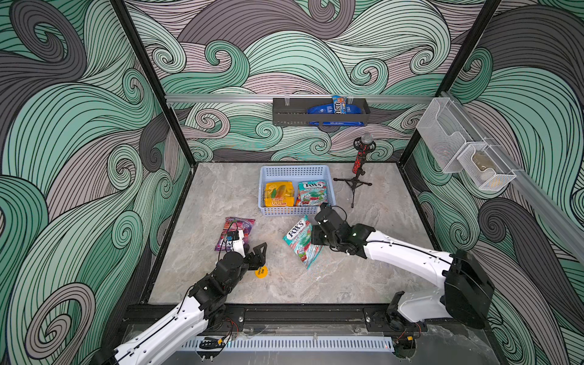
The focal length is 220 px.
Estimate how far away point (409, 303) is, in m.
0.602
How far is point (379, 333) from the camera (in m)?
0.727
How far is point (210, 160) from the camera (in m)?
1.268
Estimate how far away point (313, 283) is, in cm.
83.0
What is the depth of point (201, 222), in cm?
99.5
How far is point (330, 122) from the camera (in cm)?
91.1
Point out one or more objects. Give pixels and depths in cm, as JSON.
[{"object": "blue package on shelf", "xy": [351, 109], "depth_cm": 93.9}, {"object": "small clear bin with contents", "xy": [488, 172], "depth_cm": 64.7}, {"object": "red microphone on tripod", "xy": [366, 144], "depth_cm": 96.2}, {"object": "small snack packet on shelf", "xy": [339, 102], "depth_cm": 92.5}, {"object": "white slotted cable duct", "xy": [381, 344], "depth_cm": 70.7}]
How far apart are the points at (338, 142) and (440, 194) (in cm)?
52.2
